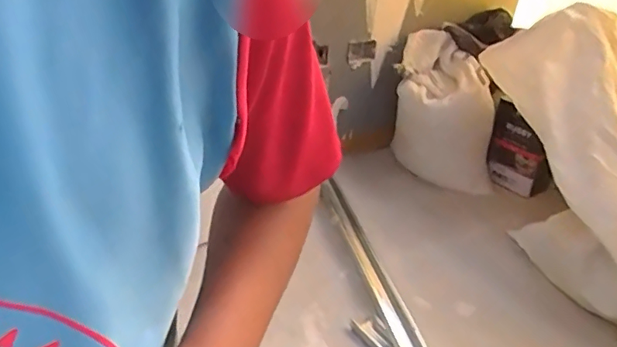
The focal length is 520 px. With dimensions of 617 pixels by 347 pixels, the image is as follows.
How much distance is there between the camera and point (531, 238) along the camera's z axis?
1093mm

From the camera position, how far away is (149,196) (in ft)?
0.715

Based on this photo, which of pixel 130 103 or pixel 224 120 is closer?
pixel 130 103

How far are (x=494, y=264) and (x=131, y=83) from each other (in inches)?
41.61

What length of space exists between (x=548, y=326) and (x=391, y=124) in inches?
24.20

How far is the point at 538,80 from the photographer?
1.020 metres

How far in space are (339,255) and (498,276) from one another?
33.6cm

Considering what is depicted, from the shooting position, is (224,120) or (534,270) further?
(534,270)

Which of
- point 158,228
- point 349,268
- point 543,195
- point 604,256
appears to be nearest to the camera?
point 158,228

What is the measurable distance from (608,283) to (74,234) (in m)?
0.957

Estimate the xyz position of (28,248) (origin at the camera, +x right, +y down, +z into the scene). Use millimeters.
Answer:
(-103, 27, 190)

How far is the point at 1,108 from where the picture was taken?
166 millimetres

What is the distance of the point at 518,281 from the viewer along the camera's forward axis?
3.462ft

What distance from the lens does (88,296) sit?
0.216m

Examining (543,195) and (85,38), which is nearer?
(85,38)

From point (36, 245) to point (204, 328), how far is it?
0.125 metres

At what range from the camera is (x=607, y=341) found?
3.081ft

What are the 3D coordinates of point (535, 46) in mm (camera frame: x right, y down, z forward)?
(451, -253, 1026)

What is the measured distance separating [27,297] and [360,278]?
2.792ft

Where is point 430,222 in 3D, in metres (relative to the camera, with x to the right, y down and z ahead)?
(0.295, 0.119, 1.253)

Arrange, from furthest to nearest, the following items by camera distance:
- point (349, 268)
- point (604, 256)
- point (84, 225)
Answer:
point (349, 268) → point (604, 256) → point (84, 225)

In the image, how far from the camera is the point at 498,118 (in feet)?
4.333

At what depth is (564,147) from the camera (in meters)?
0.994
